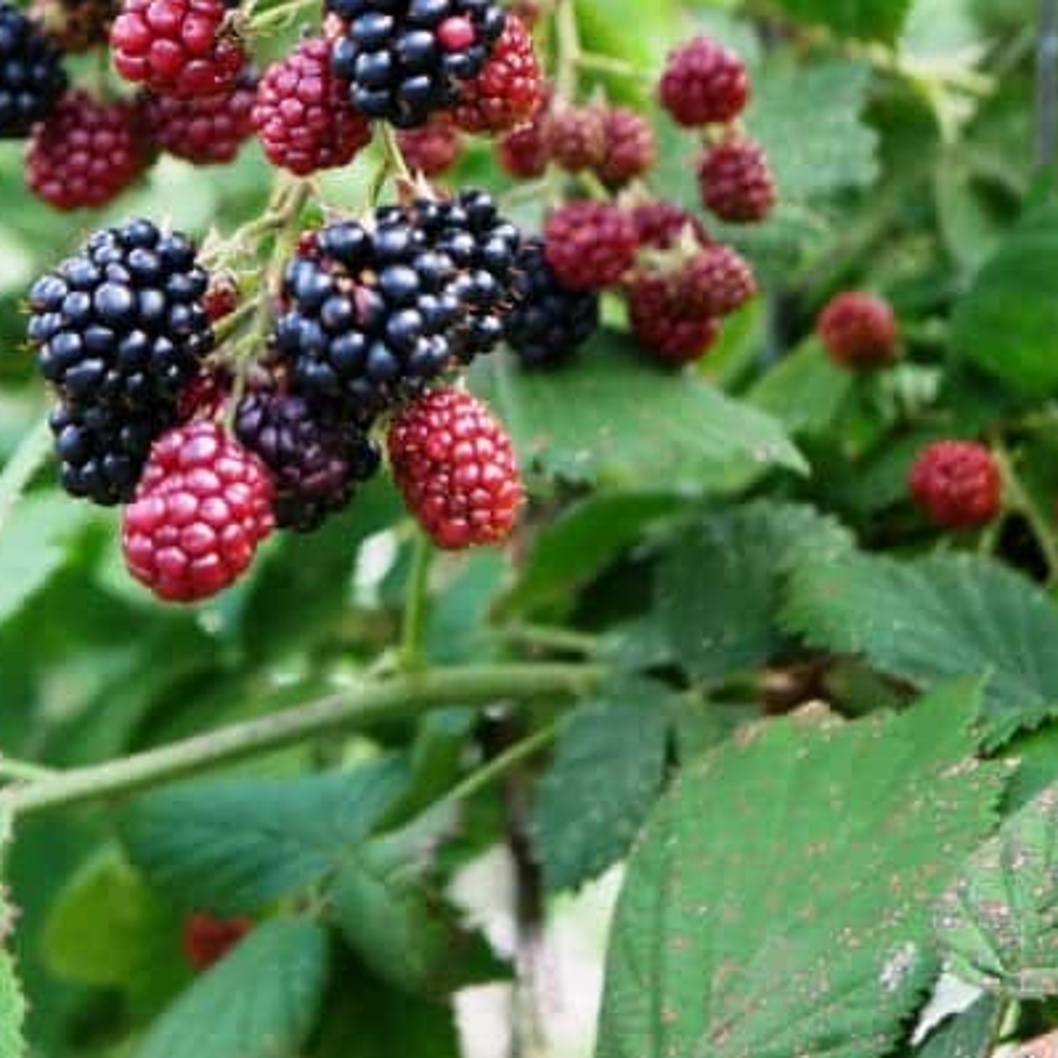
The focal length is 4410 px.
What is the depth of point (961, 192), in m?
0.692
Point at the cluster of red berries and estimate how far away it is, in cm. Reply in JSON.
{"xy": [645, 224], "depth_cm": 58.5}
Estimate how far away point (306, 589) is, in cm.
75.9
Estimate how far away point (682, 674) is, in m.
0.623
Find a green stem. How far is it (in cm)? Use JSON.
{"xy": [300, 727], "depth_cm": 61.7}
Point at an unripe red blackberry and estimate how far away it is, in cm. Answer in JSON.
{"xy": [197, 513], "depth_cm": 50.2}
